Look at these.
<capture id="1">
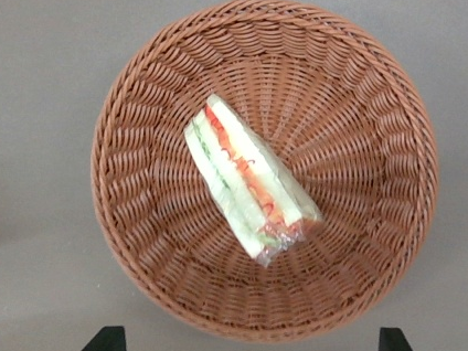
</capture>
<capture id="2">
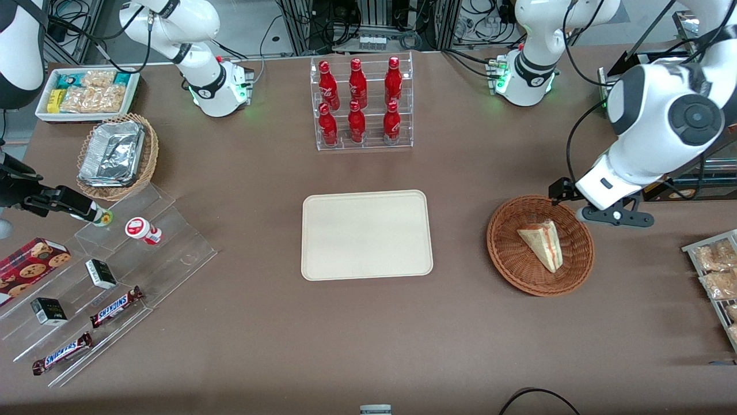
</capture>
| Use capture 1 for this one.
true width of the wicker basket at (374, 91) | 0.289 metres |
